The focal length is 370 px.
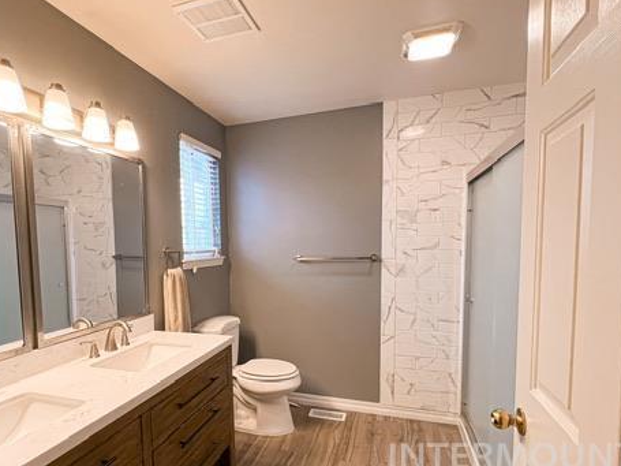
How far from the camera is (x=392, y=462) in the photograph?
213cm

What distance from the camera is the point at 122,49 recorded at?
1864mm

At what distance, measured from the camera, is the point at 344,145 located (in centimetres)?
287

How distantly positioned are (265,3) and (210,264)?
1.71 m

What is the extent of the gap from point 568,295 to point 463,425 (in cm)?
224

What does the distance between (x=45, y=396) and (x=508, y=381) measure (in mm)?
1794

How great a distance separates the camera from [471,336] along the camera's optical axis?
2.37 m

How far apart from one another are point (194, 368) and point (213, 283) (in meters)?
1.36

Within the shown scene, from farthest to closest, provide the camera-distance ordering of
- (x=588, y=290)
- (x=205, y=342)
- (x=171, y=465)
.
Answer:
1. (x=205, y=342)
2. (x=171, y=465)
3. (x=588, y=290)

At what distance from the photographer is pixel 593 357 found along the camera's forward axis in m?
0.61

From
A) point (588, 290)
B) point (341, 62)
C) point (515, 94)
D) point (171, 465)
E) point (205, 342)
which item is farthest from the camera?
point (515, 94)

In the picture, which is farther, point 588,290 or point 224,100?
point 224,100

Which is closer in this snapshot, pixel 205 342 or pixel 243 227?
pixel 205 342

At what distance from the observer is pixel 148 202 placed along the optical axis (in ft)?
6.71

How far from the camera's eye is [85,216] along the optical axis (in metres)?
1.60

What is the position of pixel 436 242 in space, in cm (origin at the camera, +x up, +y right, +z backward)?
(-9, 86, -271)

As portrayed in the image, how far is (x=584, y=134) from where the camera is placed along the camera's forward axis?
2.33 feet

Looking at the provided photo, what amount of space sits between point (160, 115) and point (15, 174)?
1043 millimetres

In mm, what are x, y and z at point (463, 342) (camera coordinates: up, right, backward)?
(-761, 1020, -2576)

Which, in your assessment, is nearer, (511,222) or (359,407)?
(511,222)

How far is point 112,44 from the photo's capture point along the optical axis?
1810 mm

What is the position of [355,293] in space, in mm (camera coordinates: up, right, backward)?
(-474, 323, -2820)

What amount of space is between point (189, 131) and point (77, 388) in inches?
72.0
